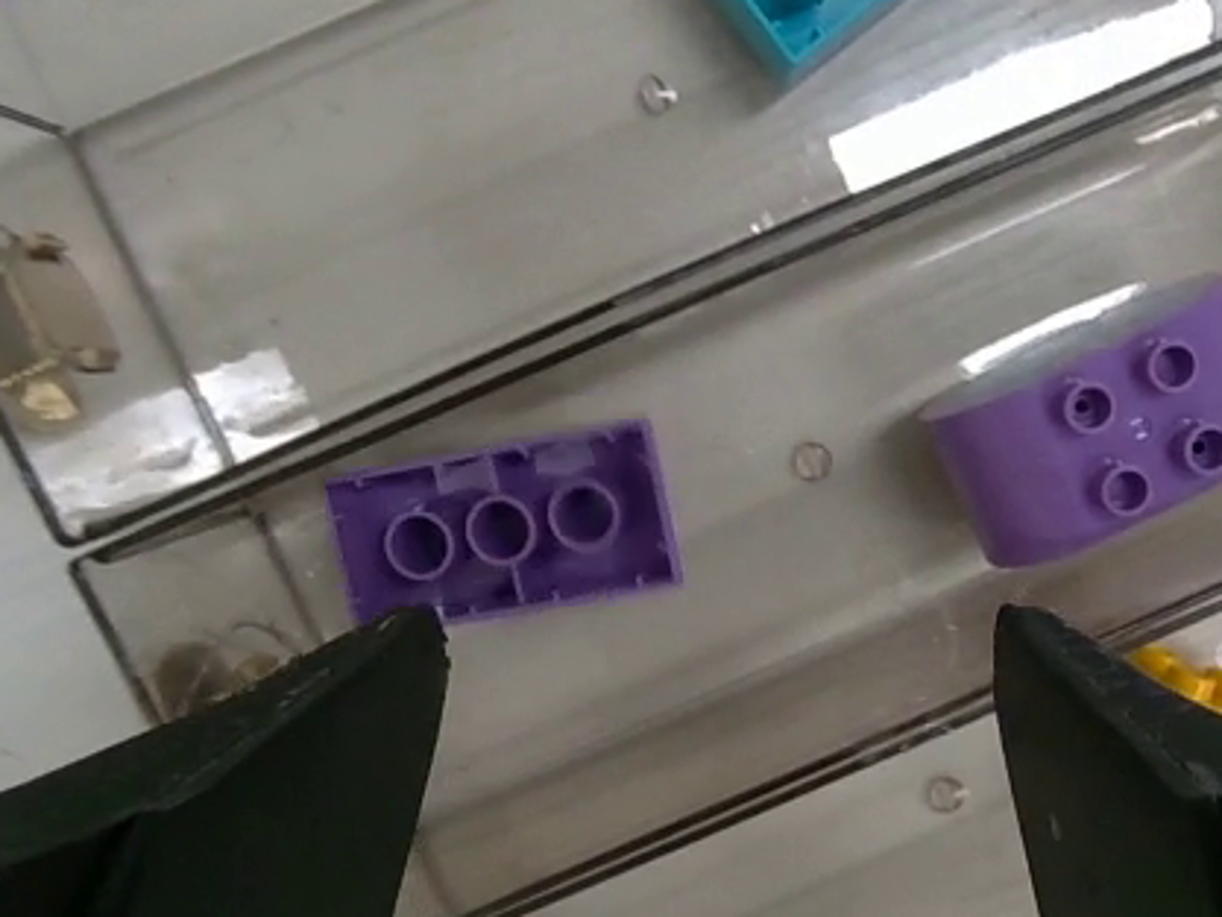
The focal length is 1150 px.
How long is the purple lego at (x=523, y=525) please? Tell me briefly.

Looks like 2.4 inches.

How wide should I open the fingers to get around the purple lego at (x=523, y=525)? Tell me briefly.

Approximately 1.2 inches.

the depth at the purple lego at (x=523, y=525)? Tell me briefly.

8.4 inches from the camera.

